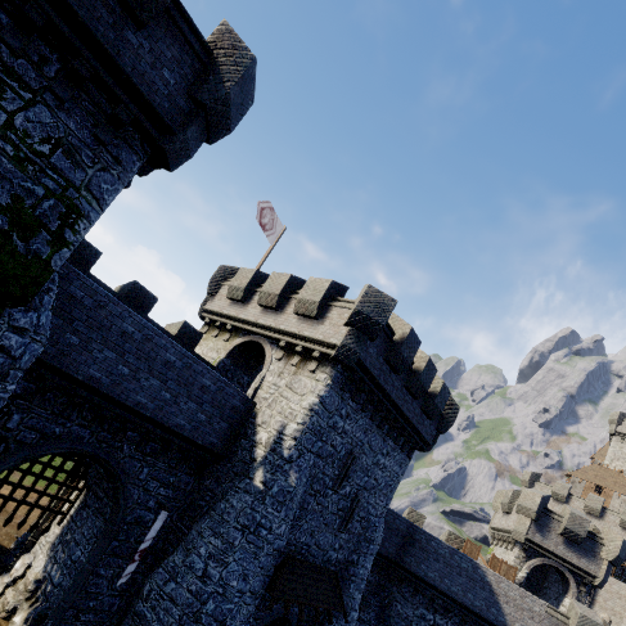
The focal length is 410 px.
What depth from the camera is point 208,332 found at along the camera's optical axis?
21869 mm

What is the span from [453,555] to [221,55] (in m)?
28.1

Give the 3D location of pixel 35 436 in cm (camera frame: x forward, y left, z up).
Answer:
(1130, 827, -368)

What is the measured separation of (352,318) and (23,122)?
1169cm

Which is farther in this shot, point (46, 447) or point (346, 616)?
point (346, 616)

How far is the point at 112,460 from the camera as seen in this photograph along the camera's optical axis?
42.7 feet

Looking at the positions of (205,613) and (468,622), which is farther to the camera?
(468,622)

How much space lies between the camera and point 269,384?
686 inches

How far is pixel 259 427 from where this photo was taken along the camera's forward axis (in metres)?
16.3

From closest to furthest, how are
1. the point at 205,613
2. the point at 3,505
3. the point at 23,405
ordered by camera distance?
1. the point at 23,405
2. the point at 205,613
3. the point at 3,505

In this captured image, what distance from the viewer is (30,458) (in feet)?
36.3

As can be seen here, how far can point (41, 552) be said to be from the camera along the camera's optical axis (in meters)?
14.6

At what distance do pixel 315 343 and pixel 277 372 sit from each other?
2206 millimetres

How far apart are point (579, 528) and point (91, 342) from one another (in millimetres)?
33157

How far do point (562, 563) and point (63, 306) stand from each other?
34.4 m

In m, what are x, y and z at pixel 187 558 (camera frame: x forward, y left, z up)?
(13.55, 4.47, -8.71)

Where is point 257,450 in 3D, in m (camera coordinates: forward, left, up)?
(15.65, 2.21, -5.46)

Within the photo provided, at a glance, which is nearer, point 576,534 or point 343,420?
point 343,420

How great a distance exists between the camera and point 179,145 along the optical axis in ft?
31.4

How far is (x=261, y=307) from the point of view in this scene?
20014 millimetres

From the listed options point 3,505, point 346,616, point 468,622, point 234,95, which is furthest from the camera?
point 468,622

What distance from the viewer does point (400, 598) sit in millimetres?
24628

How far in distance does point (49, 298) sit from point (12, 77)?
13.9 ft
